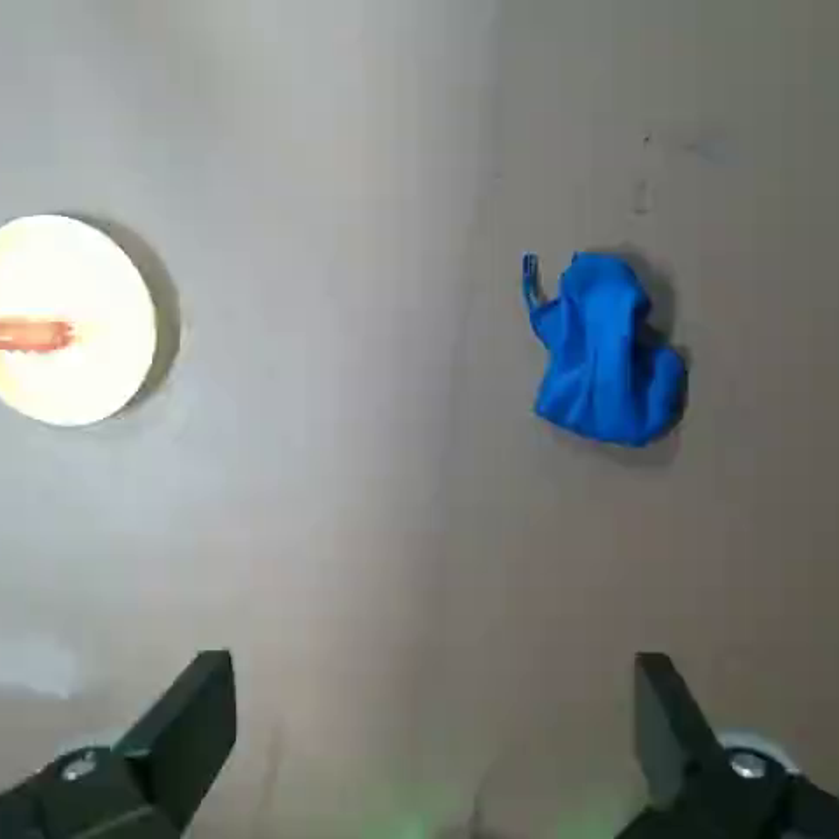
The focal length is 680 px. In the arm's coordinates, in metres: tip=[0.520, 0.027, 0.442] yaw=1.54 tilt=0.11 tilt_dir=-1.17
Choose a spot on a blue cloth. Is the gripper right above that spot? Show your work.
Blue cloth: at (616, 383)
Spot straight below the gripper: (519, 403)
Offset right in the image ~ 0.078 m
Offset up in the image ~ 0.021 m
Image right, in the arm's axes = (cos(yaw), sin(yaw)) = (cos(1.54), sin(1.54)) = (0.031, 1.000)
Image up, in the arm's axes = (-sin(yaw), cos(yaw)) = (-1.000, 0.031)
Move = offset right * image right + offset up * image up = 0.078 * (0.031, 1.000) + 0.021 * (-1.000, 0.031) = (-0.019, 0.079) m
Target = tip + move = (0.520, 0.027) + (-0.019, 0.079) = (0.501, 0.106) m
Distance to move = sqrt((-0.019)**2 + 0.079**2) = 0.081 m
Lined up (within 0.02 m)? 0.081 >= 0.02, so no
